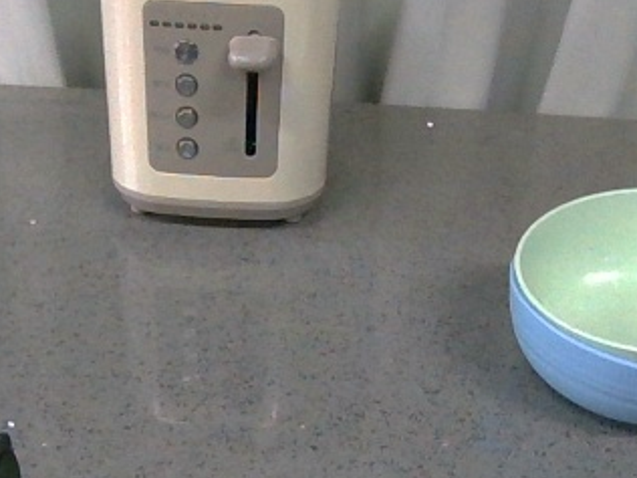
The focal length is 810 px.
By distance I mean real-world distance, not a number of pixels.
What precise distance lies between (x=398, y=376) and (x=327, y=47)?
0.212 meters

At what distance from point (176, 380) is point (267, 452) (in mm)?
73

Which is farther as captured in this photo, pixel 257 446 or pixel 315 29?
pixel 315 29

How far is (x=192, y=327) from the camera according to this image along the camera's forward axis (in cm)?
45.9

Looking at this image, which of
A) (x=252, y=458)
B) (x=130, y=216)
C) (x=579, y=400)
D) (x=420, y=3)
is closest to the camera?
(x=252, y=458)

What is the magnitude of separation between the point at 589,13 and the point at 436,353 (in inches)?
17.77

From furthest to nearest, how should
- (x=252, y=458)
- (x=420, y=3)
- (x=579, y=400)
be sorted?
1. (x=420, y=3)
2. (x=579, y=400)
3. (x=252, y=458)

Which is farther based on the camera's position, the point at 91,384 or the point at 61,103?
the point at 61,103

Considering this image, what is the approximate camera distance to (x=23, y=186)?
2.032 ft

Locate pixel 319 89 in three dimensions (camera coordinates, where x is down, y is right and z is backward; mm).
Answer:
(-94, 0, -521)

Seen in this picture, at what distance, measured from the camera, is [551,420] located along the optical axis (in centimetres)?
40.3

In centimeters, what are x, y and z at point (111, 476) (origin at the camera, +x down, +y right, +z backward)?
(10.7, -9.3, -35.0)

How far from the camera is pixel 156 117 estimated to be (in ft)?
1.693

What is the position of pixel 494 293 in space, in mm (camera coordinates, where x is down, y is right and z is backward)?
(35, 110, -512)

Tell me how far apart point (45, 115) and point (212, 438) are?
19.16 inches

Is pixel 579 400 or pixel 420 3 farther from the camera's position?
pixel 420 3

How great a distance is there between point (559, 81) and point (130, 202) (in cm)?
45.5

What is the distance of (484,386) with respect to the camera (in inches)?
16.76

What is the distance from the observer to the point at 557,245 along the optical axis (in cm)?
45.1

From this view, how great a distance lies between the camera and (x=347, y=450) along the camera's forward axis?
375 mm

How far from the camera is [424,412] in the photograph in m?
0.404

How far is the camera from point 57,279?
0.499 m

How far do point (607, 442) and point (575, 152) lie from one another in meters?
0.407
